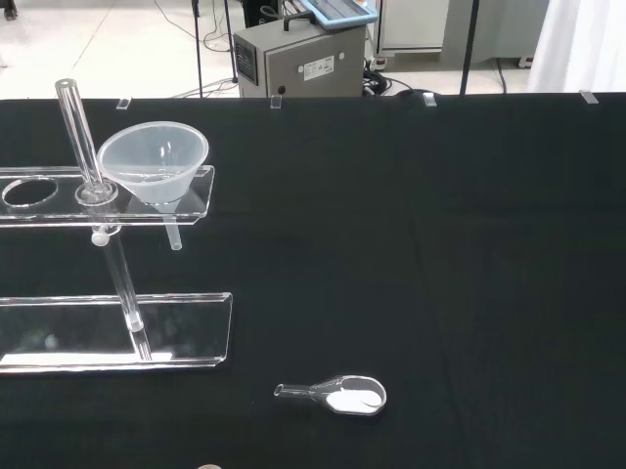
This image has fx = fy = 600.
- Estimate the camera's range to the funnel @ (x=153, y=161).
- 52.4 cm
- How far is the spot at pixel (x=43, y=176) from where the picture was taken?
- 53.9 cm
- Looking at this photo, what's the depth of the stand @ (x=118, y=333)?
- 63.9 cm
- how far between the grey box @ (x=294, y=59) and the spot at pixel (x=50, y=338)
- 124.5 cm
